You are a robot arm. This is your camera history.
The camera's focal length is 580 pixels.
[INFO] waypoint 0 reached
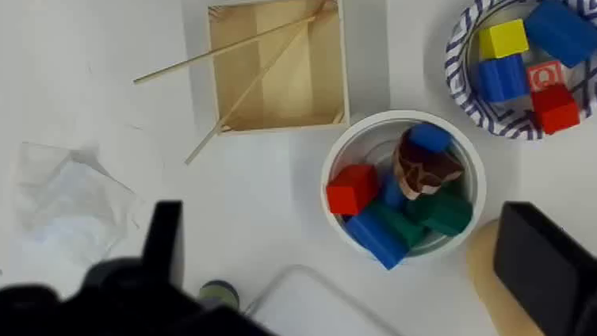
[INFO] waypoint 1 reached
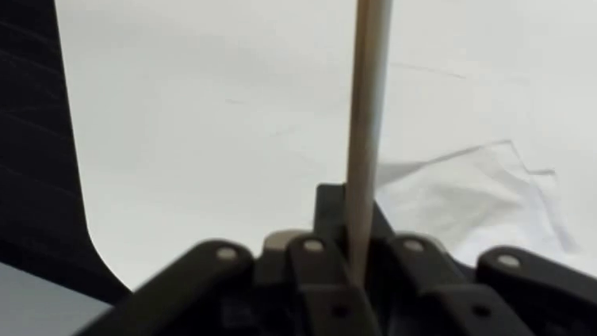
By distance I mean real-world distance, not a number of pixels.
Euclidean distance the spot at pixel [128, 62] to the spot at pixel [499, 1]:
221 mm
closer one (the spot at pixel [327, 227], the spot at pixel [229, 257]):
The spot at pixel [229, 257]
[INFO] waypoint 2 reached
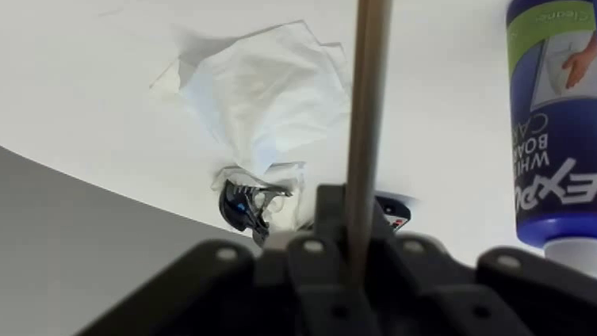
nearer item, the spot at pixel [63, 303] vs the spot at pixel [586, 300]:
The spot at pixel [586, 300]
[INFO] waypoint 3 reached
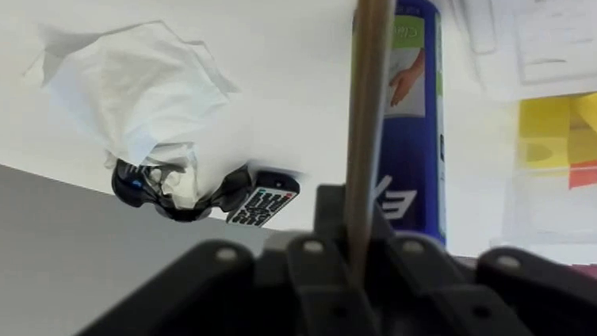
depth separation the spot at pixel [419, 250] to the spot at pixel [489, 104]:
321 mm
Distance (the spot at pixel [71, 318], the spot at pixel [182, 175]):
1800 mm
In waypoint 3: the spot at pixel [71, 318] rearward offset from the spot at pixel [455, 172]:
1603 mm
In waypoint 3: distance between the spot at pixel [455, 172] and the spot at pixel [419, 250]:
484 mm
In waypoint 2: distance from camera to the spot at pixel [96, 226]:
2359 mm
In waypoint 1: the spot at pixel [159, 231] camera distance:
512 mm
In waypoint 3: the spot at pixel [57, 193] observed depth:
2311 mm
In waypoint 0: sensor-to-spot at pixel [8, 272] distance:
711 mm
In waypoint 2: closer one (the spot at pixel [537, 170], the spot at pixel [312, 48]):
The spot at pixel [537, 170]
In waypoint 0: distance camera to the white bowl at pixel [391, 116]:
558 mm
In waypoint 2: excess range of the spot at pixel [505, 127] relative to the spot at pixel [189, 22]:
90 mm
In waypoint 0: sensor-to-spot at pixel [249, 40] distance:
595 mm
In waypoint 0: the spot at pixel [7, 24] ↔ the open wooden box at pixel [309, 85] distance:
353 mm
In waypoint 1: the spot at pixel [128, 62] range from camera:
369 mm
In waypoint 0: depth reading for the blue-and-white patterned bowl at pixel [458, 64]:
583 mm
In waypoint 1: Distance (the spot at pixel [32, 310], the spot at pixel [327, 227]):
2516 mm
